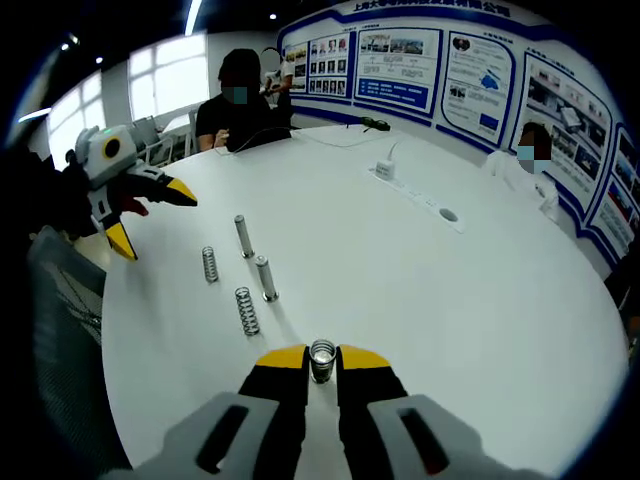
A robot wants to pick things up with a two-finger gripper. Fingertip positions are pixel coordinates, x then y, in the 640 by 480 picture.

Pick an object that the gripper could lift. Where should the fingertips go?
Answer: [[199, 262], [219, 255]]

